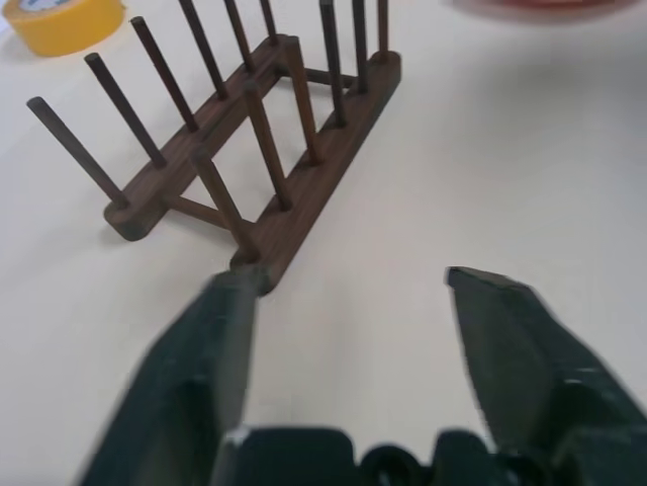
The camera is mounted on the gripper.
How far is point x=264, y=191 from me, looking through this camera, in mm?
Looks like 251 millimetres.
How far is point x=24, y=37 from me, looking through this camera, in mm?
Looks like 392 millimetres.
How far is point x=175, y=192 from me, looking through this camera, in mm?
Looks like 248 millimetres.
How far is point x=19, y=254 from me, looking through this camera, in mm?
Looks like 255 millimetres.
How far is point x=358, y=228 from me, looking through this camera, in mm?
Looks like 226 millimetres.
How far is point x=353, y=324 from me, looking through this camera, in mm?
Looks like 192 millimetres.
